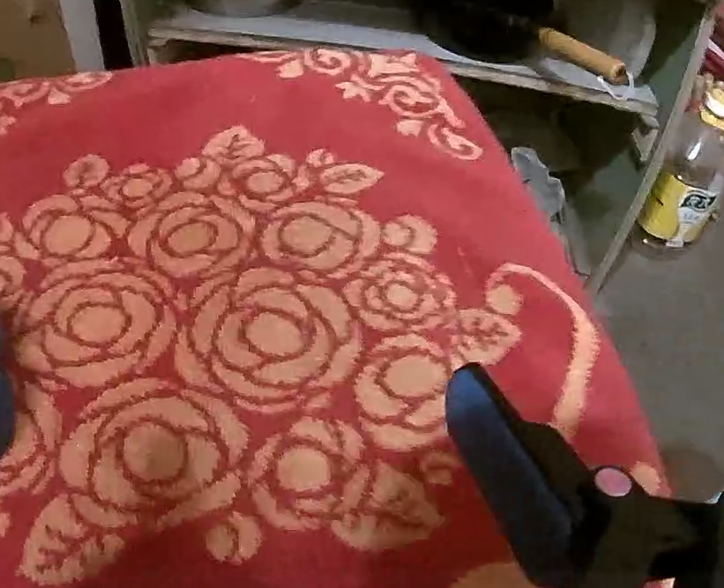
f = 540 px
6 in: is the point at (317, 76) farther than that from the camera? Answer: Yep.
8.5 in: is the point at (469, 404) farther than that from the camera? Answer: Nope.
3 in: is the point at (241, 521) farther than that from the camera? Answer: Yep.
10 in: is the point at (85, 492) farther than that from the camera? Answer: Nope.
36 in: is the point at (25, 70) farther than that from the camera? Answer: Nope.
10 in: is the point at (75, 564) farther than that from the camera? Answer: Nope.
